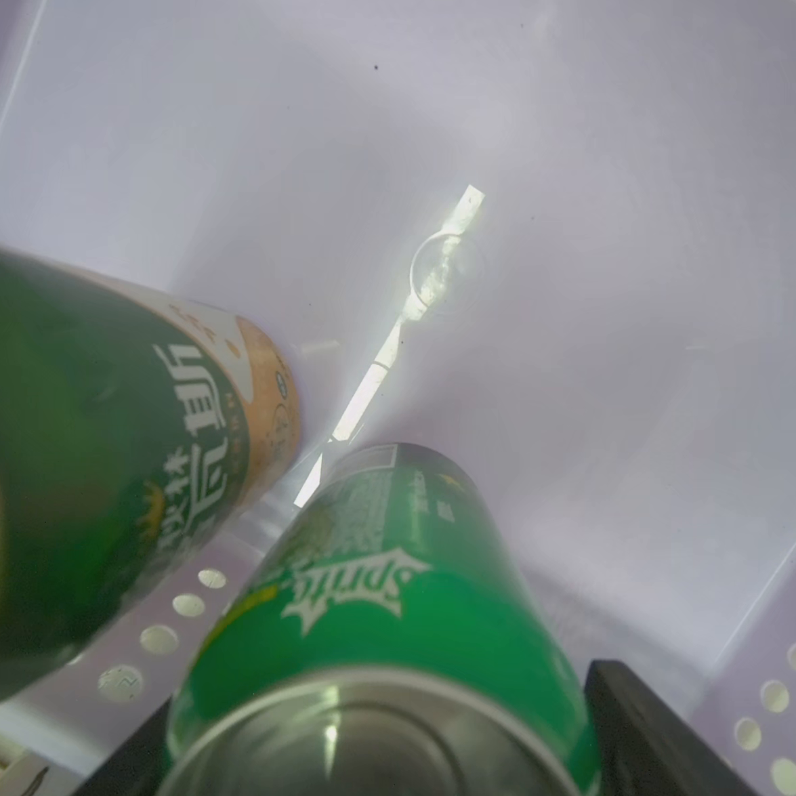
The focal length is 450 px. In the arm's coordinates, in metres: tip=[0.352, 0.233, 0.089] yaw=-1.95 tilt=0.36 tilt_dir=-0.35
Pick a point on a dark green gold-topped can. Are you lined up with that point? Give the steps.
Dark green gold-topped can: at (13, 448)
Going straight down, the gripper lands at: (382, 543)
Error right in the picture ≈ -0.043 m
Error up in the picture ≈ 0.051 m
Picture right, in the arm's axes = (cos(yaw), sin(yaw)) = (cos(-1.95), sin(-1.95)) = (-0.370, -0.929)
Picture up, in the arm's axes = (-sin(yaw), cos(yaw)) = (0.929, -0.370)
Move = error right · picture right + error up · picture up = -0.043 · (-0.370, -0.929) + 0.051 · (0.929, -0.370) = (0.063, 0.021) m
New position = tip + move = (0.352, 0.233) + (0.063, 0.021) = (0.415, 0.254) m
Distance to move = √(0.063² + 0.021²) = 0.066 m
Lined up (within 0.02 m)? 0.066 ≥ 0.02, so no
